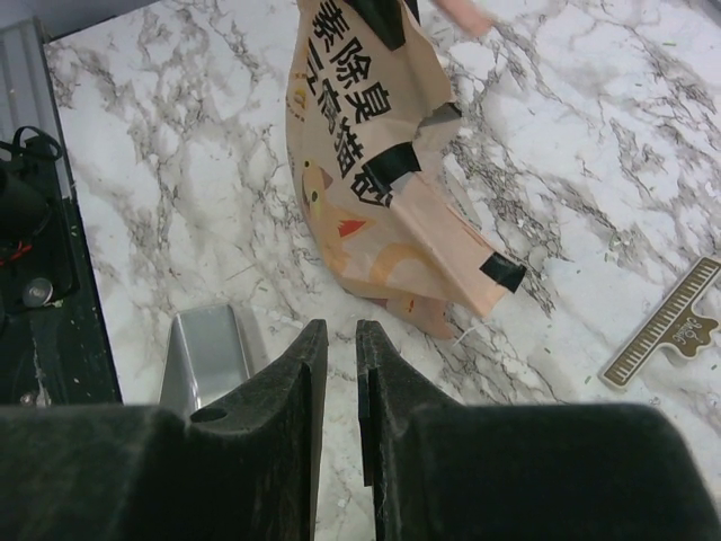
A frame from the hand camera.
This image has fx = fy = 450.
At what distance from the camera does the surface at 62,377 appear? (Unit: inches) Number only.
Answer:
15.9
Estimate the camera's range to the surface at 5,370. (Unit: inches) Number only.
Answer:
16.0
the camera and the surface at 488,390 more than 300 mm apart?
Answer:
Yes
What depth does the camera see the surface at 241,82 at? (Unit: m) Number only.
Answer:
0.497
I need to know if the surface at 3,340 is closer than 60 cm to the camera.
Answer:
Yes
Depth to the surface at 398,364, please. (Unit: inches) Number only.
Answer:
4.0
